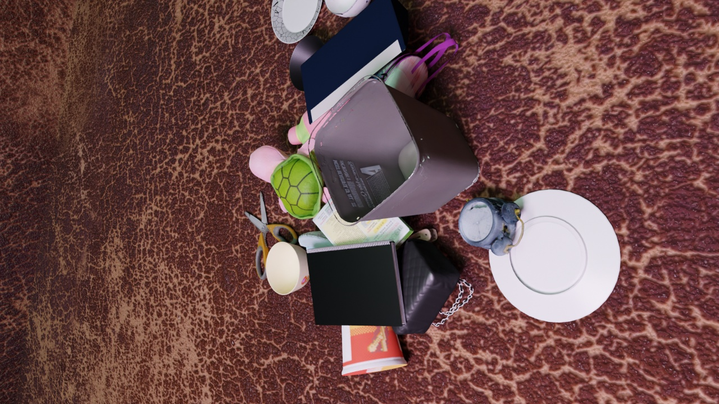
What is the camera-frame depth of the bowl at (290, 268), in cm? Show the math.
Edges: (286, 242), (286, 295)
Real size across the view ≈ 12.1 cm
Size in pixels = 295 - 242 = 53 px
Focal length ≈ 520 px
Depth = focal length · real size / size in pixels = 520 · 12.1 / 53 = 118.7 cm
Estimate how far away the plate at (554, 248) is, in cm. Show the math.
Edges: (554, 189), (554, 322)
Real size across the view ≈ 21.0 cm
Size in pixels = 322 - 189 = 133 px
Depth = focal length · real size / size in pixels = 520 · 21.0 / 133 = 82.1 cm
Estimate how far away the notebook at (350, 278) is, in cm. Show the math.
Edges: (309, 283), (400, 283)
Real size across the view ≈ 16.9 cm
Size in pixels = 400 - 309 = 91 px
Depth = focal length · real size / size in pixels = 520 · 16.9 / 91 = 96.6 cm
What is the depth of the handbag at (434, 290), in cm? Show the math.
Edges: (421, 239), (421, 333)
Real size across the view ≈ 17.1 cm
Size in pixels = 333 - 239 = 94 px
Depth = focal length · real size / size in pixels = 520 · 17.1 / 94 = 94.6 cm
